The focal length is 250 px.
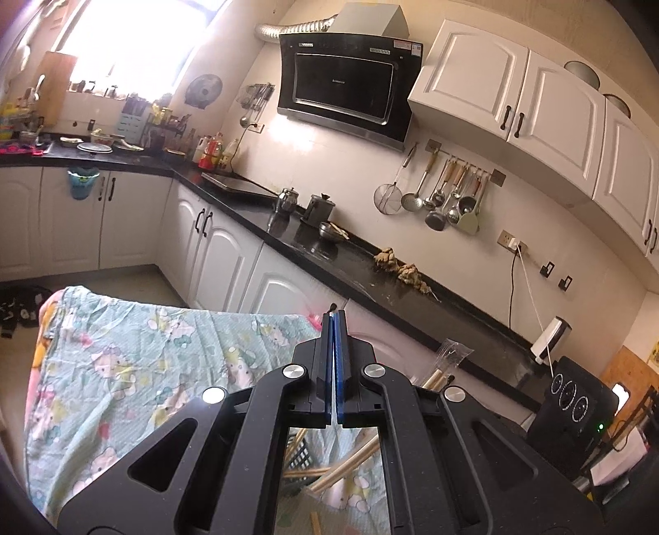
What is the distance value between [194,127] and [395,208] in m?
1.59

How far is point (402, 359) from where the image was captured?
2.403 feet

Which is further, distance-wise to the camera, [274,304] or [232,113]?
[232,113]

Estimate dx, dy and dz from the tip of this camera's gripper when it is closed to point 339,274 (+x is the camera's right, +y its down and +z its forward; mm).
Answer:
(34, 3, 695)

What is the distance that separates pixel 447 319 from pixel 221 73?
2.23 m

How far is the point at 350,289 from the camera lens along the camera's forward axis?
77.8cm

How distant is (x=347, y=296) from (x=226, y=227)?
0.61 m

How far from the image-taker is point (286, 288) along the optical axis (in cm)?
90.6

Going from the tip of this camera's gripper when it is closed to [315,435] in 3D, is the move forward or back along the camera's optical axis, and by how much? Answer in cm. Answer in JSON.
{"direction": "forward", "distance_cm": 28.8}

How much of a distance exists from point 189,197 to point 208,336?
0.92 meters

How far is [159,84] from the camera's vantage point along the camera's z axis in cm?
115.2

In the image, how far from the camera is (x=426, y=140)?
1.14 m

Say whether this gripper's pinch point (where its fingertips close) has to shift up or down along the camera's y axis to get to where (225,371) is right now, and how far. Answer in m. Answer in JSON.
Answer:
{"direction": "down", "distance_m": 0.193}

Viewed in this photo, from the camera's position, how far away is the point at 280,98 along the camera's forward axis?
4.522ft

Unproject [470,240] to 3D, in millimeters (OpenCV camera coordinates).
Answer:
(681, -108, 1092)

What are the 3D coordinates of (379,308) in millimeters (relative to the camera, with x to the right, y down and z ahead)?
(151, 138, 737)

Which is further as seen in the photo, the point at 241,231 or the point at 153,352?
the point at 241,231

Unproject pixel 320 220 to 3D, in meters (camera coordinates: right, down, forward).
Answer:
(-0.044, -0.218, 1.307)

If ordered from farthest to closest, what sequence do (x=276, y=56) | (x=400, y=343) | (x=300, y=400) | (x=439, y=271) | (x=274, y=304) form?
(x=276, y=56) → (x=439, y=271) → (x=274, y=304) → (x=400, y=343) → (x=300, y=400)

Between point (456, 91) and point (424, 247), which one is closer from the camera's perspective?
point (456, 91)

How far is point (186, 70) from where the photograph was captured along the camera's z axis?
4.025 ft

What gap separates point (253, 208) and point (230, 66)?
1.45 metres

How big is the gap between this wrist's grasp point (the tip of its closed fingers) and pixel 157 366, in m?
0.45

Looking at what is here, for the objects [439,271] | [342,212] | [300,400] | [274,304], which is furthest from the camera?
[342,212]

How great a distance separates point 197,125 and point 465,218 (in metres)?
1.92

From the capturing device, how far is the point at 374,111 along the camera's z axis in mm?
1110

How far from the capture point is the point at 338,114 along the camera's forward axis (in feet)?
4.04
